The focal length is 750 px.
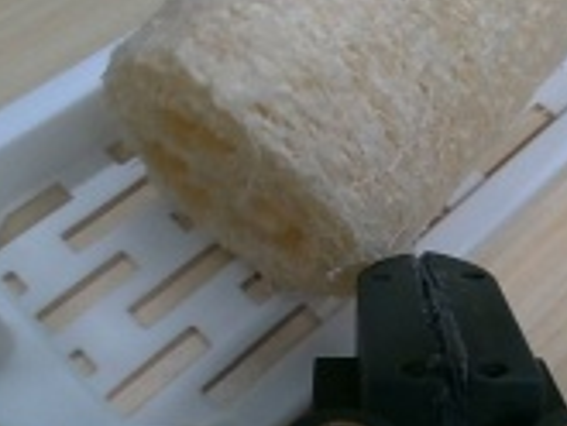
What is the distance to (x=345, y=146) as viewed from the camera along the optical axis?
0.091 m

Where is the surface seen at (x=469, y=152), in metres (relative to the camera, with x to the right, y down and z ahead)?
(0.026, -0.008, 0.102)

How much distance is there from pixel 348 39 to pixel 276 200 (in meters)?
0.022

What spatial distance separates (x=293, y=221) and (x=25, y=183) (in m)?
0.056

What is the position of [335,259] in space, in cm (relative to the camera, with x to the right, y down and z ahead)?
(0.6, 0.6, 8.8)

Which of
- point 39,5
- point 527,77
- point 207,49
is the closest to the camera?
point 207,49

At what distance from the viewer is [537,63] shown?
0.351 ft

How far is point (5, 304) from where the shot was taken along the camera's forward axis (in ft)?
0.352

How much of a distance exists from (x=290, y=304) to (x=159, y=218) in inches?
1.07

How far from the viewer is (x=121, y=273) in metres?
0.126

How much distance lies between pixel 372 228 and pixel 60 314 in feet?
0.194

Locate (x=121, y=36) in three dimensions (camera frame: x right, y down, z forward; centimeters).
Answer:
(-3.1, -3.4, 15.3)

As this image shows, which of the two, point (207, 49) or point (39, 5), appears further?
point (39, 5)

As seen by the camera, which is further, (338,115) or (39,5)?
(39,5)

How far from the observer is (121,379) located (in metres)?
0.117

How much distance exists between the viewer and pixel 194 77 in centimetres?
8.5

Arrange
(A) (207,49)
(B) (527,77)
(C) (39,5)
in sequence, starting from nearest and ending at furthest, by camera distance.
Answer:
(A) (207,49), (B) (527,77), (C) (39,5)

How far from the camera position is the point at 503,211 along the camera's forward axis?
0.129 meters

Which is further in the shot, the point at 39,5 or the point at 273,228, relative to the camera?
the point at 39,5

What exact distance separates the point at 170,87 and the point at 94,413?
45mm

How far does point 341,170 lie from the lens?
0.091 meters

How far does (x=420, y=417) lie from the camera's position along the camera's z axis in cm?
7.2

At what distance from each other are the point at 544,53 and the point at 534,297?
43 millimetres
